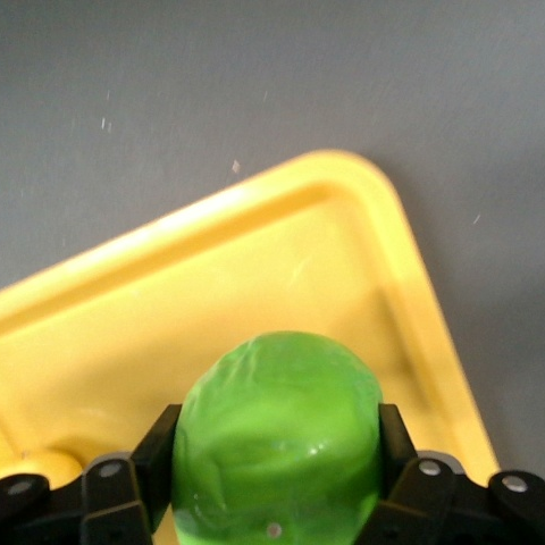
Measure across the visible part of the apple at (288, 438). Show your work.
Actual size ≈ 6.4 cm
Edge pixels: (174, 438), (380, 438)
Size in pixels = 380 - 174 = 206 px
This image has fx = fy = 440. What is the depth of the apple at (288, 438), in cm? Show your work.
Depth = focal length * actual size / size in pixels = 440 * 6.4 / 206 = 13.7 cm
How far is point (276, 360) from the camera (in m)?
0.15
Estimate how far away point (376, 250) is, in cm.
23.9
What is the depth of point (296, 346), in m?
0.15
